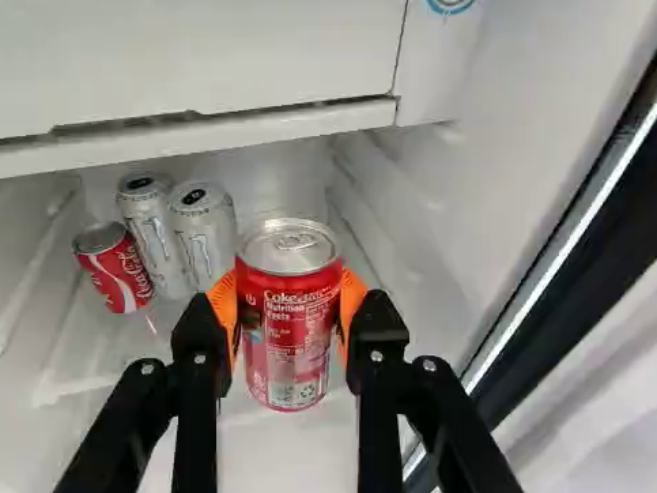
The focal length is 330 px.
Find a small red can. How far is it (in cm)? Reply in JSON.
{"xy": [105, 249], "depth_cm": 34.2}
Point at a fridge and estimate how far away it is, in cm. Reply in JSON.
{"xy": [456, 75], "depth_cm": 21.4}
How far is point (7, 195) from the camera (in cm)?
32.2
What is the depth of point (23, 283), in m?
0.325
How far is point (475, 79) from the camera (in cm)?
20.8
